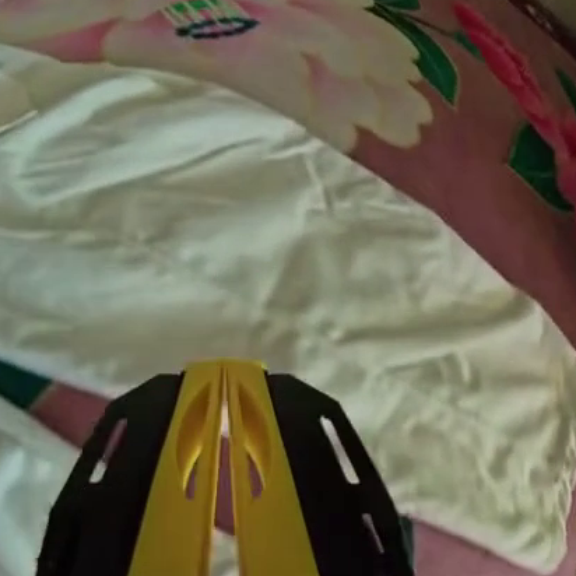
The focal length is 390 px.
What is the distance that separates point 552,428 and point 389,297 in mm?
241

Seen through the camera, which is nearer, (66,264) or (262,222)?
(66,264)

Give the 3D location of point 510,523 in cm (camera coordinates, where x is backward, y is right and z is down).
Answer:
(-29.2, 21.7, 20.1)

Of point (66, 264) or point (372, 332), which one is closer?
point (66, 264)

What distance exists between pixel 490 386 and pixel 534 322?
0.372 ft

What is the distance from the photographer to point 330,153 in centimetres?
39.1

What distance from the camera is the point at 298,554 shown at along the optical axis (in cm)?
5.9

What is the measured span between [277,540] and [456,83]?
69.4 centimetres

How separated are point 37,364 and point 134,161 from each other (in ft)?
0.58

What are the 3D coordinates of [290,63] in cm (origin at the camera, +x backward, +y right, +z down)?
(-44.9, 1.1, -27.2)

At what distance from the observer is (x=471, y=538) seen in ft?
0.93

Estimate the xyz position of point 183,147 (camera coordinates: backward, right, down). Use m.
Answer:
(-0.323, -0.085, -0.122)

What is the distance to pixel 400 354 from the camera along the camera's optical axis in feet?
1.05

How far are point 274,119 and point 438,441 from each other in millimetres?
325

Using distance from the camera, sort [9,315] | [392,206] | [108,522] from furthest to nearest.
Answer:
[392,206] > [9,315] > [108,522]

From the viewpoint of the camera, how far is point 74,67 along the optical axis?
349 mm

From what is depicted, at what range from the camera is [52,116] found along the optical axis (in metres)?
0.29

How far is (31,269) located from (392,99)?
0.46 m

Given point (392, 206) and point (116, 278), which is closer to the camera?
point (116, 278)

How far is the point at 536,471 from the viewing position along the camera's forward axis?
329mm

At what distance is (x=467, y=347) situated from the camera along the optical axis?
0.35 metres

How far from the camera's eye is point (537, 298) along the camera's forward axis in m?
0.44

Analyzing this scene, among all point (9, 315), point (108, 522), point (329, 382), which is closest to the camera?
point (108, 522)
